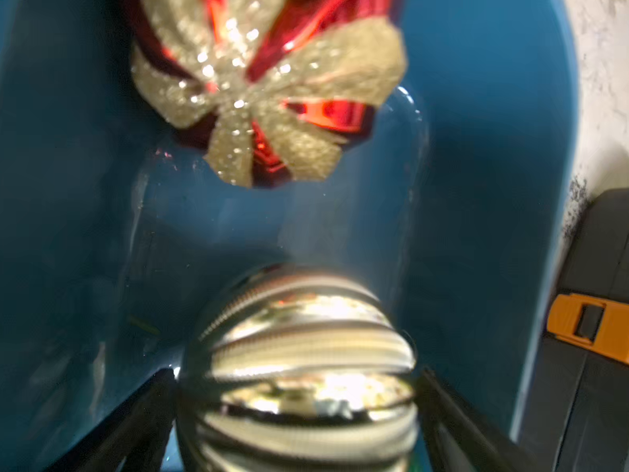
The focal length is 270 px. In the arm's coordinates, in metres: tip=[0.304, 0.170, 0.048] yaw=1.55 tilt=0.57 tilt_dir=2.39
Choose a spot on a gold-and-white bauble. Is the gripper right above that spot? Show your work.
Gold-and-white bauble: pixel (302, 325)
Spot straight below the gripper: (267, 343)
Gap right in the picture ≈ -0.009 m (as if seen from straight overhead; perspective puts the point's pixel right of the landing spot)
Gap up in the picture ≈ 0.030 m
Picture right, in the arm's axes = (cos(yaw), sin(yaw)) = (cos(1.55), sin(1.55)) = (0.021, 1.000)
Picture up, in the arm's axes = (-sin(yaw), cos(yaw)) = (-1.000, 0.021)
Move = gap right * picture right + gap up * picture up = -0.009 * (0.021, 1.000) + 0.030 * (-1.000, 0.021) = (-0.030, -0.008) m
Goal = tip + move = (0.304, 0.170) + (-0.030, -0.008) = (0.274, 0.162) m
Distance to move = sqrt((-0.030)^2 + (-0.008)^2) = 0.031 m
Lined up (within 0.02 m)? 0.031 >= 0.02, so no
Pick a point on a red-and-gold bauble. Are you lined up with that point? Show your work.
Red-and-gold bauble: pixel (264, 77)
Spot straight below the gripper: (267, 343)
Gap right in the picture ≈ -0.022 m
Gap up in the picture ≈ 0.081 m
Picture right, in the arm's axes = (cos(yaw), sin(yaw)) = (cos(1.55), sin(1.55)) = (0.021, 1.000)
Picture up, in the arm's axes = (-sin(yaw), cos(yaw)) = (-1.000, 0.021)
Move = gap right * picture right + gap up * picture up = -0.022 * (0.021, 1.000) + 0.081 * (-1.000, 0.021) = (-0.081, -0.020) m
Goal = tip + move = (0.304, 0.170) + (-0.081, -0.020) = (0.223, 0.150) m
Distance to move = sqrt((-0.081)^2 + (-0.020)^2) = 0.083 m
Lined up (within 0.02 m)? 0.083 >= 0.02, so no
